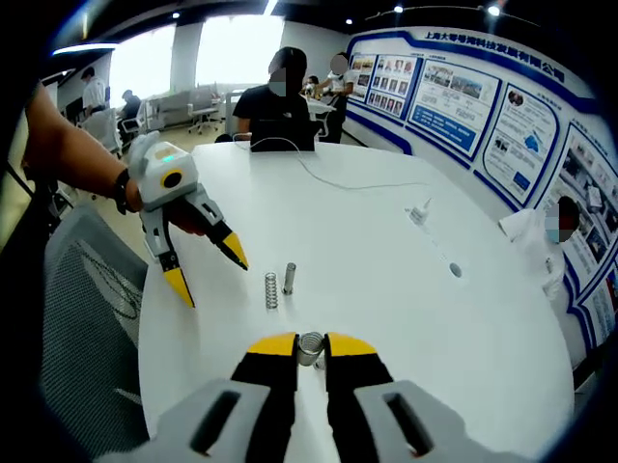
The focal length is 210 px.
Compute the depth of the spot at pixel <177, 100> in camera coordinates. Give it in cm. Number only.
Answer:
274.2
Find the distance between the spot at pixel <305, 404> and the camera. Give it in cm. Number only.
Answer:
17.4
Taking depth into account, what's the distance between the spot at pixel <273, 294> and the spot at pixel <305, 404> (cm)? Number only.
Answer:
15.5
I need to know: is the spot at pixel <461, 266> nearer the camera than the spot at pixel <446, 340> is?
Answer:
no
